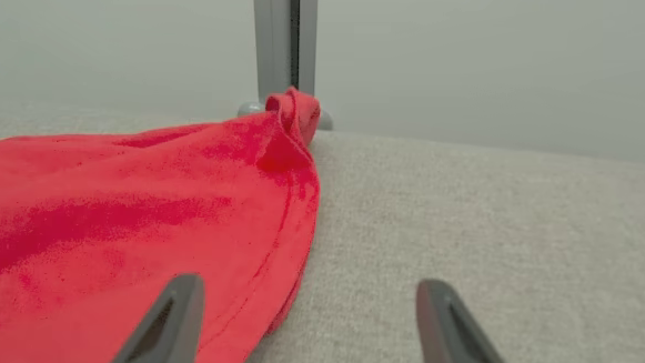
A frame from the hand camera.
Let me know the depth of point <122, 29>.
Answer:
61.3 centimeters
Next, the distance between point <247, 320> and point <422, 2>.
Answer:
44.8 centimeters
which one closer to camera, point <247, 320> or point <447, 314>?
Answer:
point <447, 314>
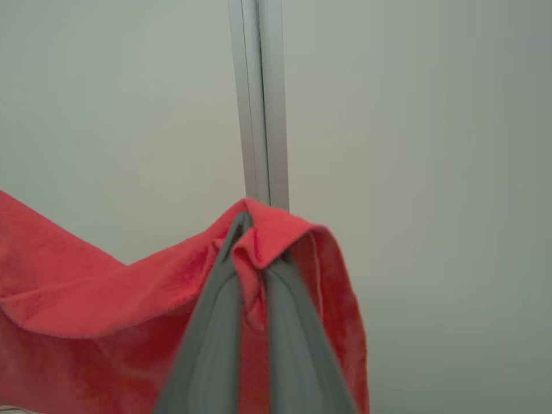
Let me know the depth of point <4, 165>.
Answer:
51.9 centimeters
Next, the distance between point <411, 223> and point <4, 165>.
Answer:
75.4 centimeters
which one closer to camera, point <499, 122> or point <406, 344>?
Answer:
point <499, 122>
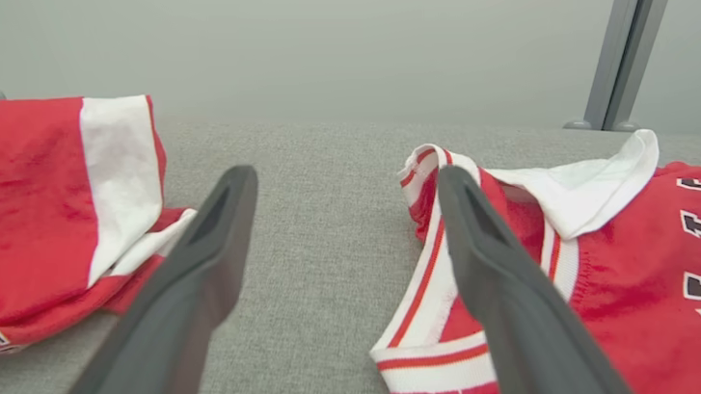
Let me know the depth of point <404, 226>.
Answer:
27.8 centimeters
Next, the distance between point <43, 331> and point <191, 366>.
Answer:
16.8 centimeters
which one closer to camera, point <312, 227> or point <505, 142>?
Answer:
point <312, 227>
